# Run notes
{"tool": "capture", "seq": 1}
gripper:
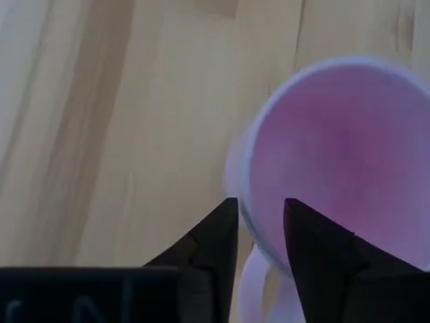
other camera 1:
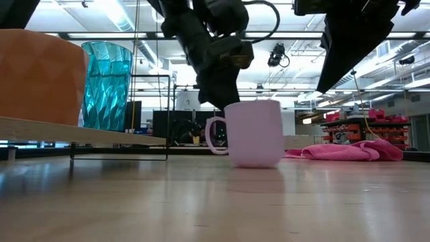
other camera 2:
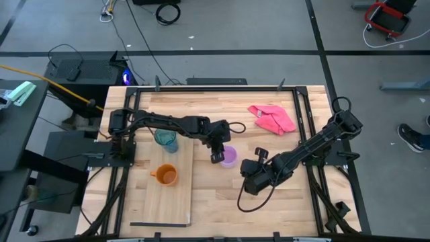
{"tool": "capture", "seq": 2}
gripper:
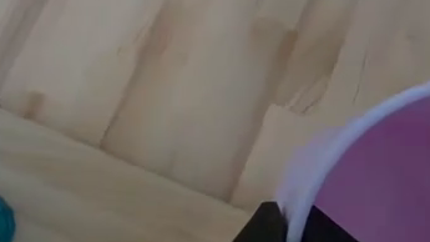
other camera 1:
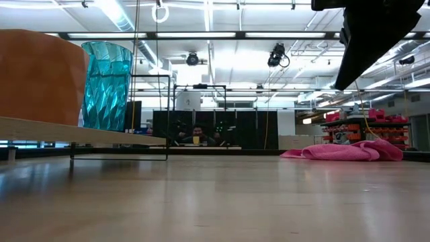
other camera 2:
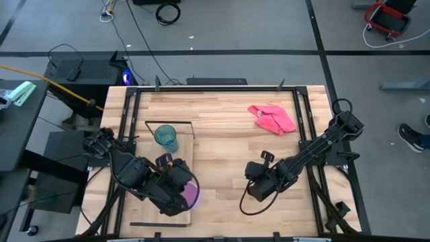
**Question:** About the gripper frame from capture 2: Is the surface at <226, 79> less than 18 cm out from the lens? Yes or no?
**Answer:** no

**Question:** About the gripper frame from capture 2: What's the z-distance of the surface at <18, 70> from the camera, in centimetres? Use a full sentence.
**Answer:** The range from the camera to the surface at <18, 70> is 42.0 cm.

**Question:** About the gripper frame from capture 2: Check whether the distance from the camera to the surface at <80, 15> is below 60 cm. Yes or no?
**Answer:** yes

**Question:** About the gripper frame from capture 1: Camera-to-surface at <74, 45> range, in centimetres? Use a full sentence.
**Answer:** Along the camera's viewing axis, the surface at <74, 45> is 18.8 cm out.

